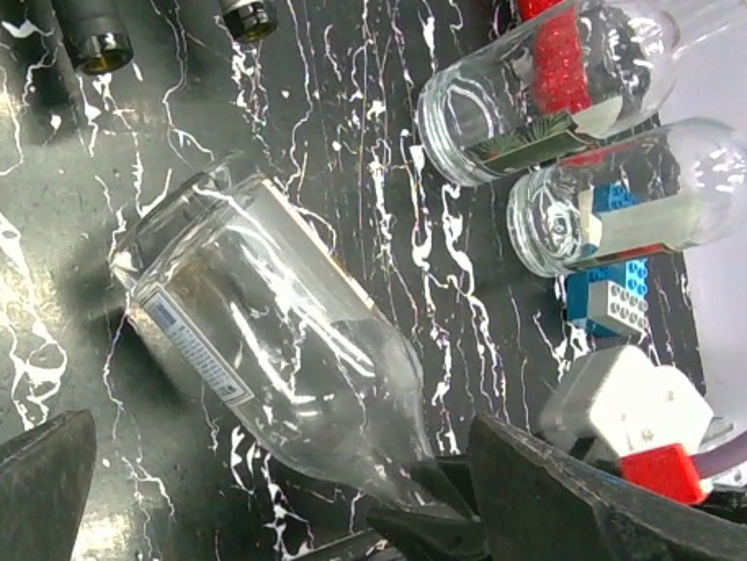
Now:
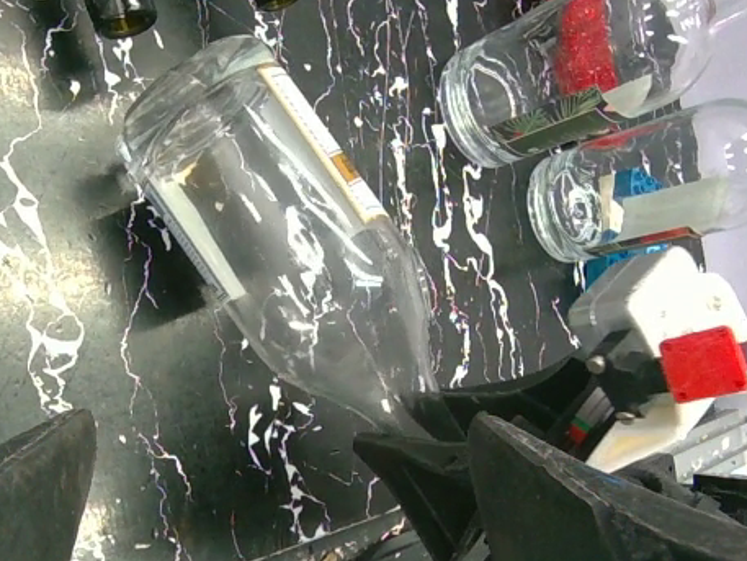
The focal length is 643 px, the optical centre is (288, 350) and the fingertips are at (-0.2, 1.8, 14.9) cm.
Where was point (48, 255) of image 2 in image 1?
[30, 286]
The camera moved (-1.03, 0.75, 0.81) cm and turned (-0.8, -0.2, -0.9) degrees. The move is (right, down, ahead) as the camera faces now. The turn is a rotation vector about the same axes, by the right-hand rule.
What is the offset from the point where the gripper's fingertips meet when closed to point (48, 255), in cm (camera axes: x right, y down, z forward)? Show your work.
In image 1: (30, 286)
Lens distortion: small
Corrected for the turn = (30, 286) rotated by (0.8, 0.2, 0.9) degrees = (33, 273)
Shift in y = 273 - 255 = 18 px
Pixels from centre = 273 - 350 = -77 px
Depth = (focal length * move down - pixels from centre * move ahead) / shift = (643 * 0.75 - (-77) * 0.81) / 18 = (482.25 - (-62.37)) / 18 = 544.62 / 18 = 30.3 cm
Right of the camera = (x - centre x) * depth / focal length = (48 - 288) * 30.3 / 643 = -11.3 cm
Down from the camera = (y - centre y) * depth / focal length = (255 - 350) * 30.3 / 643 = -4.5 cm
Offset = (right, down, depth) - fingertips = (-11.3, -4.5, 30.3) - (-0.2, 1.8, 14.9) = (-11.1, -6.3, 15.4) cm
If I closed now, would that point be between the fingertips? no
